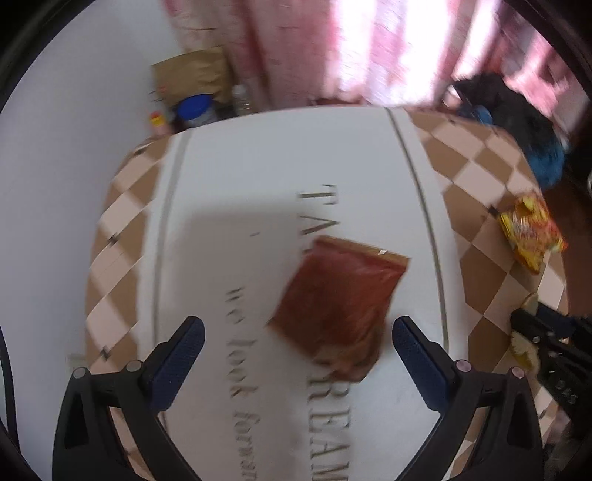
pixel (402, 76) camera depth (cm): 57.9
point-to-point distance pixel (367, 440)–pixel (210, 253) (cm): 20.1
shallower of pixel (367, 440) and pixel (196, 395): pixel (367, 440)
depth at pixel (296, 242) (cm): 17.7
